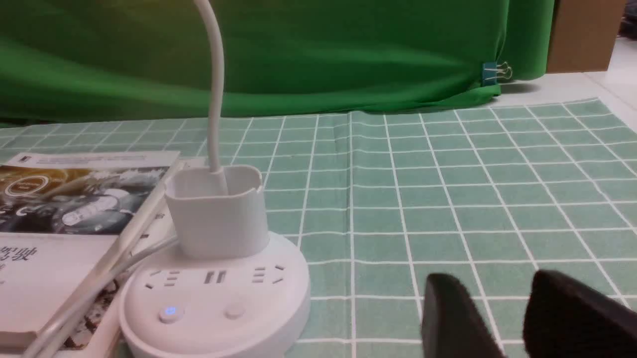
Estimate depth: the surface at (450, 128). 59.0 centimetres.
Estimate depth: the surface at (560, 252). 37.6 centimetres.
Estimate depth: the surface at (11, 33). 64.4 centimetres.
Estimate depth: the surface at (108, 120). 67.0 centimetres.
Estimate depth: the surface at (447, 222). 42.0 centimetres.
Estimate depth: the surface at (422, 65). 64.7 centimetres.
